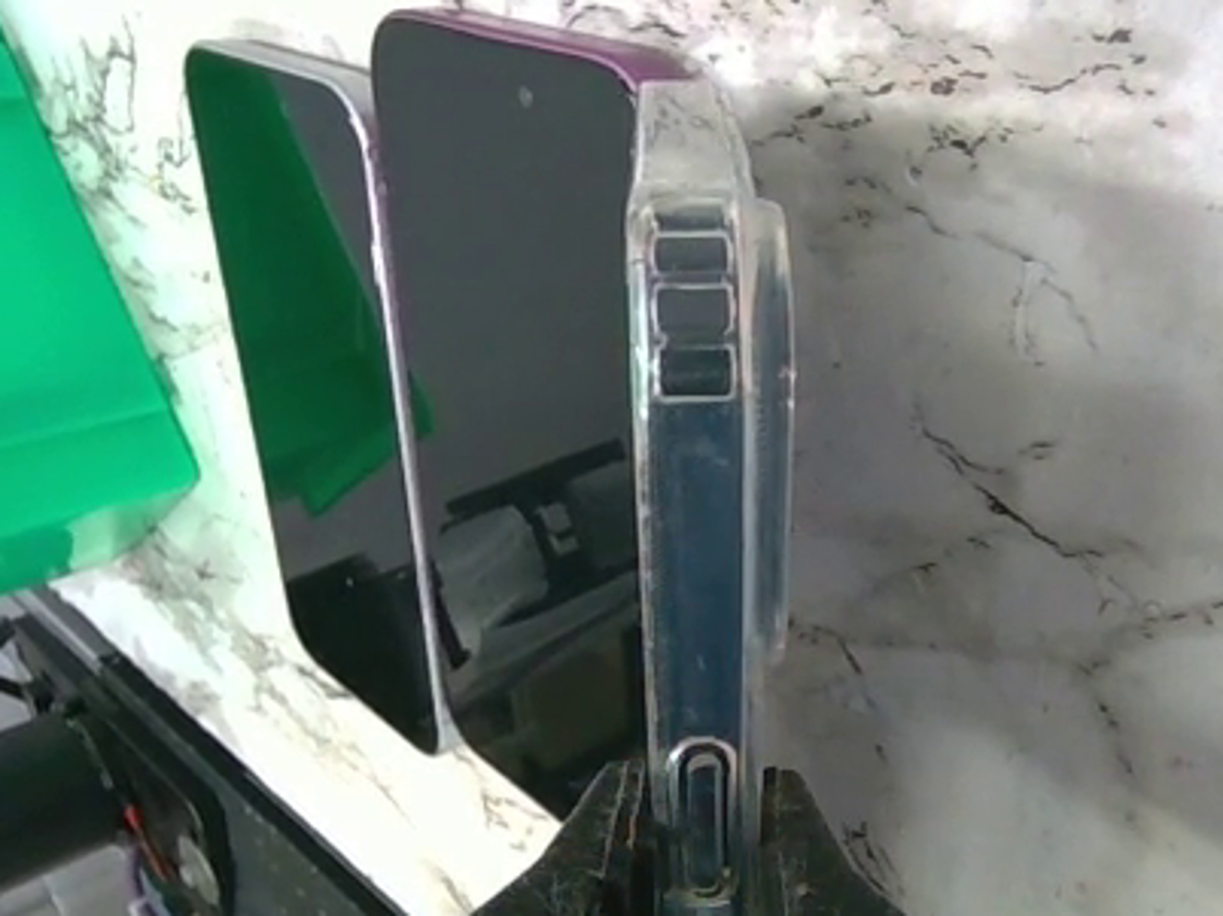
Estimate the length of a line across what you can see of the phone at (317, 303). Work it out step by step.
Real size ≈ 14.7 cm
Edges: (270, 44), (394, 726)
Size in the image = √((394 − 270)² + (726 − 44)²) = 693 px
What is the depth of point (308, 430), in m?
0.258
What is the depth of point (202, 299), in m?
0.295
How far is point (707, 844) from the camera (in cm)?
11.6
